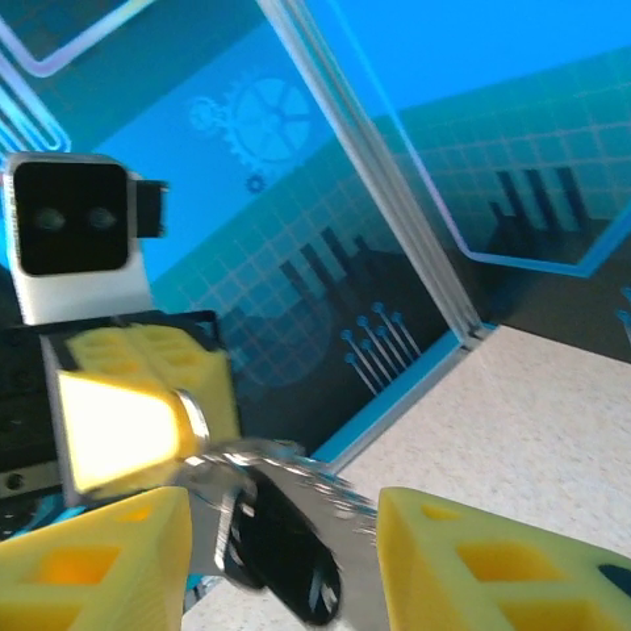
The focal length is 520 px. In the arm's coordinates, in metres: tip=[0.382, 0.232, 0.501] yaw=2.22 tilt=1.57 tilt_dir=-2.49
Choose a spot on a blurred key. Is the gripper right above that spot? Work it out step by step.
Blurred key: at (293, 559)
Spot straight below the gripper: below the image
Error right in the image ≈ -0.018 m
Error up in the image ≈ 0.023 m
Image right, in the arm's axes = (cos(yaw), sin(yaw)) = (cos(2.22), sin(2.22)) = (-0.605, 0.797)
Image up, in the arm's axes = (-sin(yaw), cos(yaw)) = (-0.797, -0.605)
Move = error right × image right + error up × image up = -0.018 × (-0.605, 0.797) + 0.023 × (-0.797, -0.605) = (-0.007, -0.028) m
Goal = tip + move = (0.382, 0.232) + (-0.007, -0.028) = (0.375, 0.204) m
Length of the move = √((-0.007)² + (-0.028)²) = 0.029 m
Lined up (within 0.02 m)? 0.029 ≥ 0.02, so no
